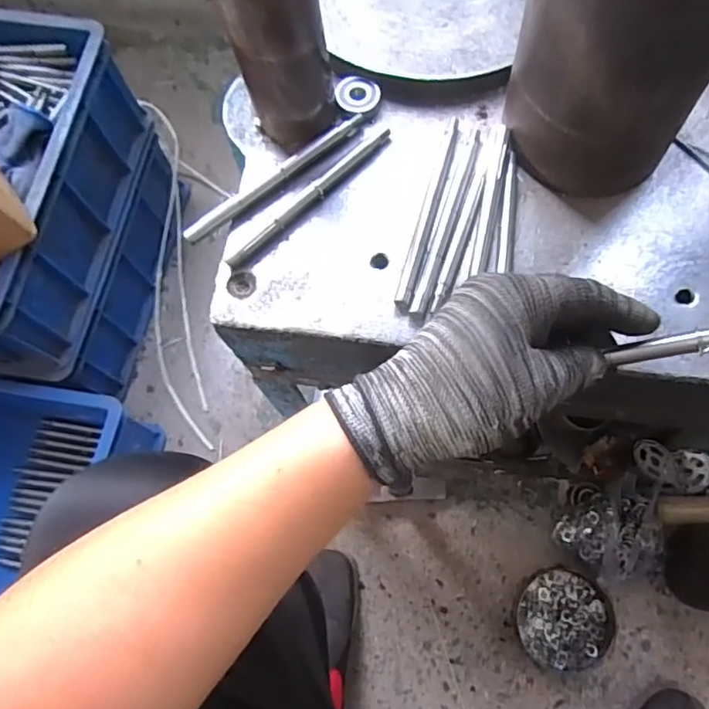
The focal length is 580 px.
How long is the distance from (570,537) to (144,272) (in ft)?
2.379

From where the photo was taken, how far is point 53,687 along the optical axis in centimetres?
25.0

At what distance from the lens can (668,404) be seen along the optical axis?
0.659 m

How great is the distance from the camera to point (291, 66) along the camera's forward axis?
420 mm

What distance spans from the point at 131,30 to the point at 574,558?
1.190 m

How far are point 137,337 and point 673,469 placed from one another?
0.750 meters

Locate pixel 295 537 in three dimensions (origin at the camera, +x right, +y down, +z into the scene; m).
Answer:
(-0.027, 0.088, 0.278)

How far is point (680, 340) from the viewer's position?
29.4 centimetres

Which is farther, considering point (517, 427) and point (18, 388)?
point (18, 388)

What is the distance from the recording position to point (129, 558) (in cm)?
27.5

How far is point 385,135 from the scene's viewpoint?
18.48 inches

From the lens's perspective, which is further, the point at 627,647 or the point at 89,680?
the point at 627,647

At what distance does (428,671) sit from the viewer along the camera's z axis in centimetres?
71.5

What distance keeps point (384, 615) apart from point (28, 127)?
71.3cm

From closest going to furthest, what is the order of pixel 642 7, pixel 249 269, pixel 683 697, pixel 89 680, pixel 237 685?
pixel 89 680, pixel 642 7, pixel 237 685, pixel 249 269, pixel 683 697

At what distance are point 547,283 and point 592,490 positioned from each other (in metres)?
0.580

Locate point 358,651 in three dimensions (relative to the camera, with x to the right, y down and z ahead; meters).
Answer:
(0.008, 0.390, 0.738)

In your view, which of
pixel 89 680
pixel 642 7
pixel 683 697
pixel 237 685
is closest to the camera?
pixel 89 680

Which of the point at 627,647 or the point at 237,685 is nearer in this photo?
the point at 237,685

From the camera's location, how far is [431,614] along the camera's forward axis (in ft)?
2.435

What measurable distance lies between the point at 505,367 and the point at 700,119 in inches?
13.46

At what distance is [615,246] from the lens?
0.419 metres

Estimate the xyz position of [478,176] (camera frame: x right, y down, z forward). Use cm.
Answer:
(9.6, -13.4, 44.0)
